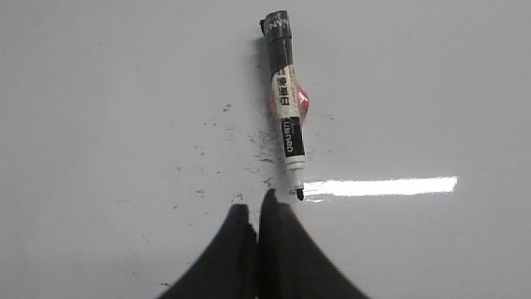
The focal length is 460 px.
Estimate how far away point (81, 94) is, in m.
0.354
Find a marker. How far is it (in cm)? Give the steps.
Pixel: (290, 101)
Edge pixels: (278, 12), (301, 199)
Apparent size = sqrt((301 - 278)^2 + (199 - 12)^2) = 188 px
True size: about 13.6 cm
Depth = focal length * true size / apparent size = 460 * 13.6 / 188 = 33.3 cm
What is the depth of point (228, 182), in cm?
34.2
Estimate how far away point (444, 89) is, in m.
0.354
